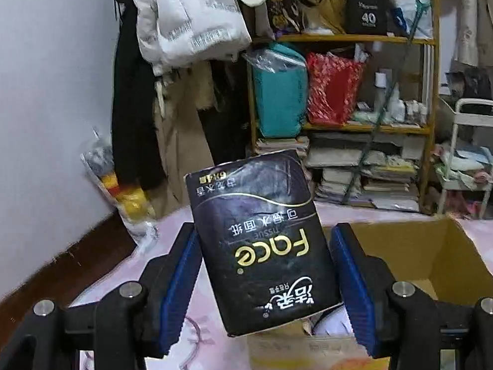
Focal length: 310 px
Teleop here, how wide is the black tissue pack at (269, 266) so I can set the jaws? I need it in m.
approx. 0.04 meters
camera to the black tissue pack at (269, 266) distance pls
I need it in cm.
approx. 10 centimeters
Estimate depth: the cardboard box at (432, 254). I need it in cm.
approx. 34 centimeters
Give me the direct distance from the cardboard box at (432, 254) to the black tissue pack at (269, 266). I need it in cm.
approx. 34 centimeters
